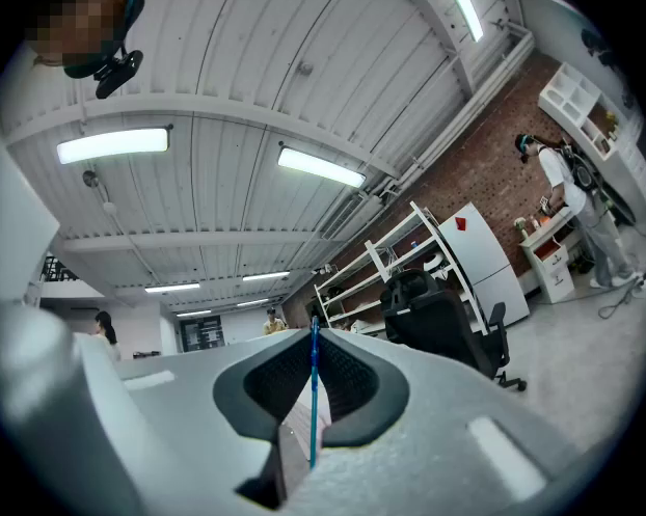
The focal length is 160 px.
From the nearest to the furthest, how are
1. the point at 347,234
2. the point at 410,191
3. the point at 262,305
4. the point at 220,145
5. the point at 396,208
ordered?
the point at 220,145 → the point at 410,191 → the point at 396,208 → the point at 347,234 → the point at 262,305

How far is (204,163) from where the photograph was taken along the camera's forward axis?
129.9 centimetres

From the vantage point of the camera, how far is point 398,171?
238.2 centimetres

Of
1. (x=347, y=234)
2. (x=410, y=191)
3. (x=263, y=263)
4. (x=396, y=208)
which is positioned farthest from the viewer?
(x=263, y=263)

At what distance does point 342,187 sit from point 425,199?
4.776ft

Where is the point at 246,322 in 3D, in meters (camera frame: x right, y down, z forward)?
(-2.778, 2.385, 5.179)

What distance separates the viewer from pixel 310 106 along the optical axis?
1.20 meters

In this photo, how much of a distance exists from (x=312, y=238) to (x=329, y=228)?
0.45m

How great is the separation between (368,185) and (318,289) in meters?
2.59

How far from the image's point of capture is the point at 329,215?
10.122 feet

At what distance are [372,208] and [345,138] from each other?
1407mm

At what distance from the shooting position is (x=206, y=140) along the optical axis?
1.10 m

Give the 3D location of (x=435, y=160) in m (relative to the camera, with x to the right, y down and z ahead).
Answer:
(1.894, -1.605, 2.027)

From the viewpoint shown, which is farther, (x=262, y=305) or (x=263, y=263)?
(x=262, y=305)

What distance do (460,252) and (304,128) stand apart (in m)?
2.23

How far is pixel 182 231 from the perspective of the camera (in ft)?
6.31

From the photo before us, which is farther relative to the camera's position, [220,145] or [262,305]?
[262,305]

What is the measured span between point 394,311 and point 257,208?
7.408ft

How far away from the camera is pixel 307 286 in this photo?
211.01 inches

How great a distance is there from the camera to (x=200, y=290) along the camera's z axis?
3.81 metres

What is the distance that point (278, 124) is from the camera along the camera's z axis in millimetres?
1126

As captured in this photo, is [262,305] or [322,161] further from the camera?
[262,305]

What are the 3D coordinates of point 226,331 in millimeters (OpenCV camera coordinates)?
(-3348, 2624, 4703)
